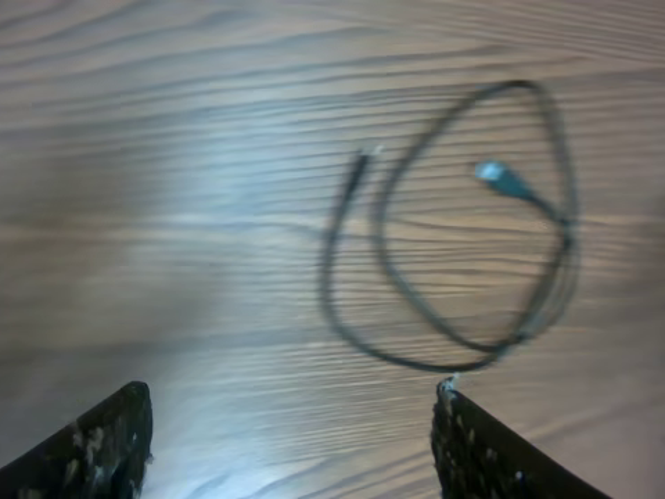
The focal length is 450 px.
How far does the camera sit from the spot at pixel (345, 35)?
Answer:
0.282 m
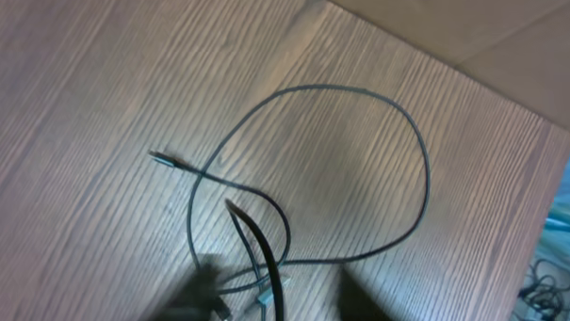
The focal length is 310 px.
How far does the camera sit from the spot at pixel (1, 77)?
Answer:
0.354 m
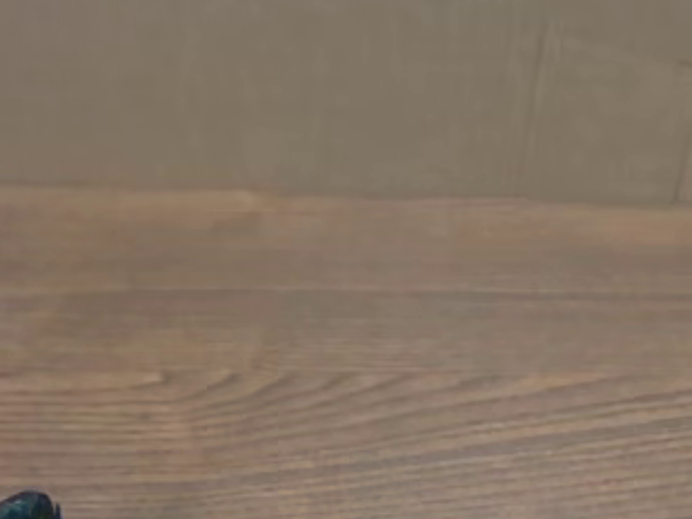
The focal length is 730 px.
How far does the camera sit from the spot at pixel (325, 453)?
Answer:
0.348 m
